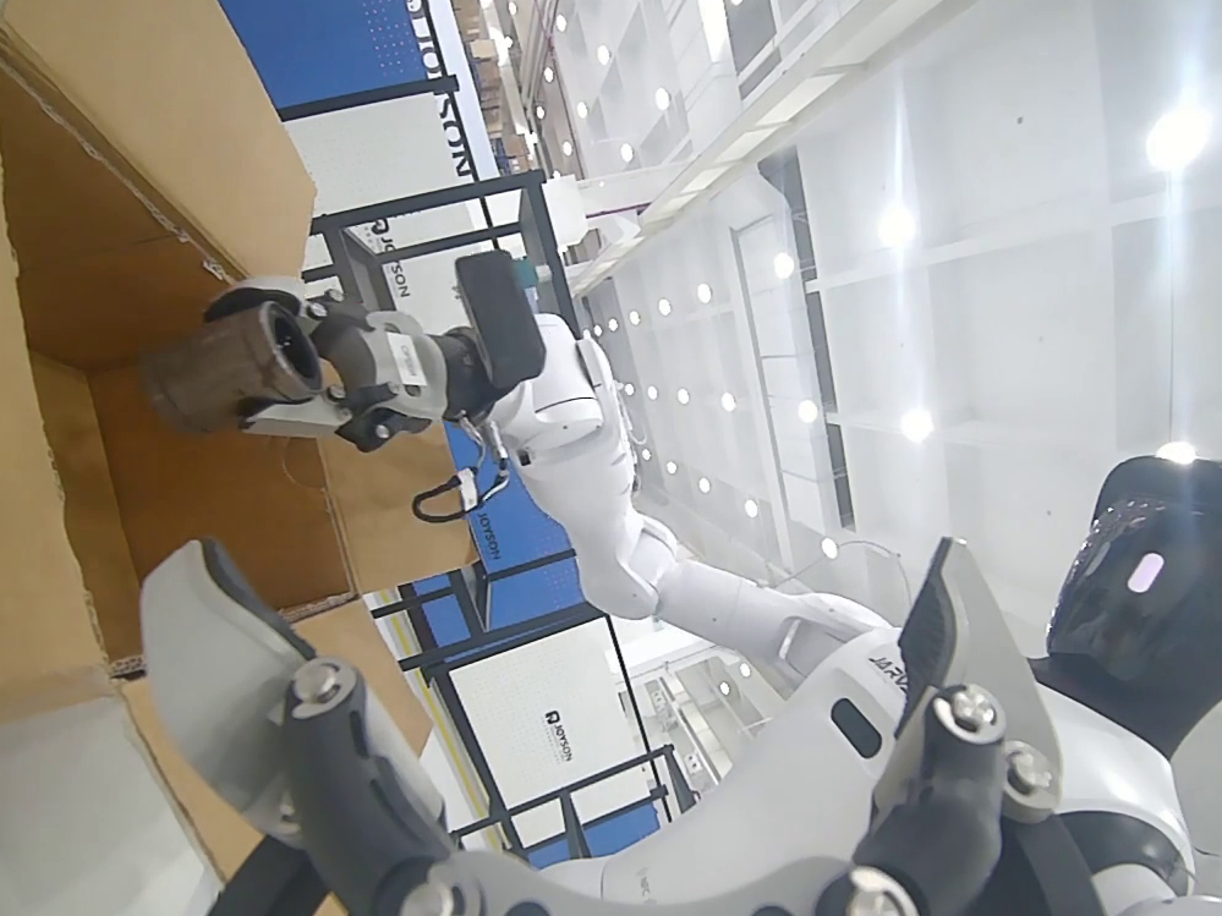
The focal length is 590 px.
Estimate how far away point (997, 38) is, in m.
2.863
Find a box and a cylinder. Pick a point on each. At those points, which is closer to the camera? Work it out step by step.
Box: pixel (102, 162), depth ≈ 24.8 cm
Cylinder: pixel (248, 360), depth ≈ 28.7 cm
Compare the depths: 24.8 < 28.7
Closer to the camera: box
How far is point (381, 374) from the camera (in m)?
0.353
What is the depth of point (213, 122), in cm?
31.3
